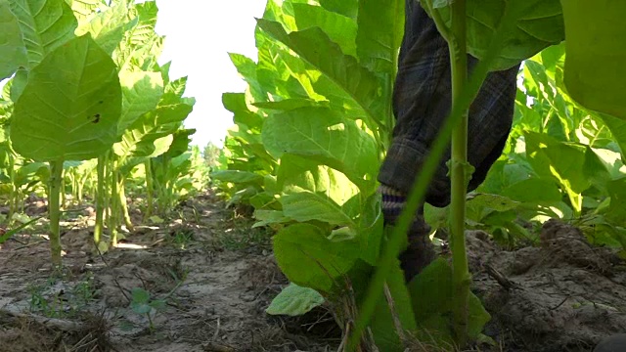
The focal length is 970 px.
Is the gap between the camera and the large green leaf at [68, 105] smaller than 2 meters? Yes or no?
no
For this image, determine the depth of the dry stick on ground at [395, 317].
2.15 meters
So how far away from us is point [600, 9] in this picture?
1.49 meters
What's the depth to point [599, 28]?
1.50 meters
